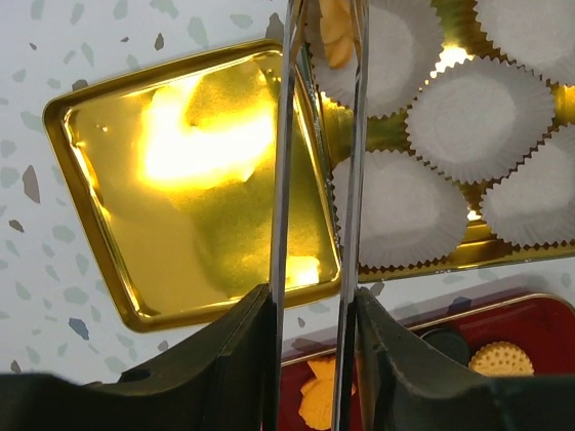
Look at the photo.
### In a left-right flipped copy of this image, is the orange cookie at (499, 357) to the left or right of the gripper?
Left.

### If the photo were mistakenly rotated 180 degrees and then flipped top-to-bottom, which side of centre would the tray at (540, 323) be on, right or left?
Left.

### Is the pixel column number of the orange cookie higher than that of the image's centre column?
Yes.

